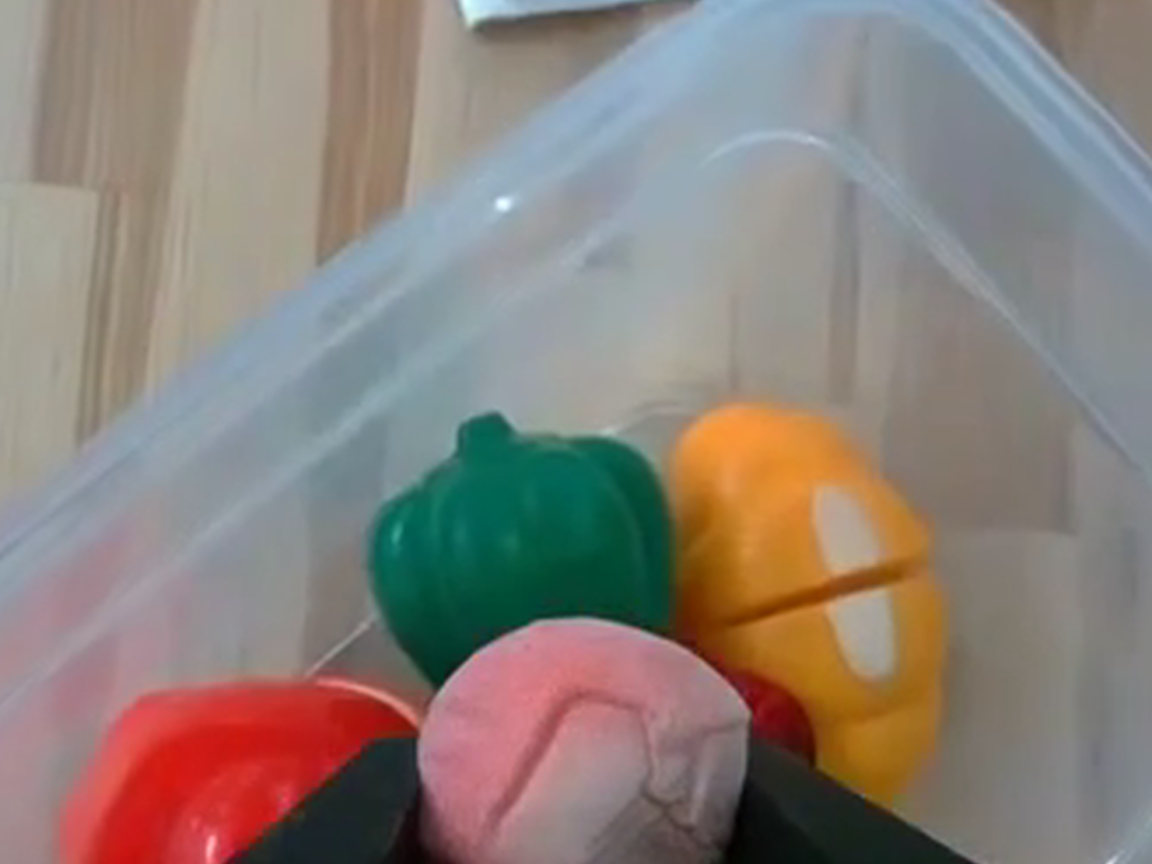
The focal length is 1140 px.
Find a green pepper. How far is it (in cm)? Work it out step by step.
Location: (523, 536)
Edge pixels: (368, 571), (665, 501)
Apparent size = √((665 − 368)² + (571 − 501)²) = 305 px
Real size ≈ 4.6 cm
Distance from the camera = focal length × real size ÷ apparent size = 1140 × 4.6 ÷ 305 = 17.2 cm
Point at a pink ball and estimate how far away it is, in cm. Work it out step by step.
Location: (586, 718)
Edge pixels: (417, 755), (720, 852)
Apparent size = √((720 − 417)² + (852 − 755)²) = 318 px
Real size ≈ 2.6 cm
Distance from the camera = focal length × real size ÷ apparent size = 1140 × 2.6 ÷ 318 = 9.3 cm
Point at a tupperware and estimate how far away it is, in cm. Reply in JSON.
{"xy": [828, 215], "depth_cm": 22.1}
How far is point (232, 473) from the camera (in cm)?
20.4
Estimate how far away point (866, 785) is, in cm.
17.7
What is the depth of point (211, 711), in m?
0.15
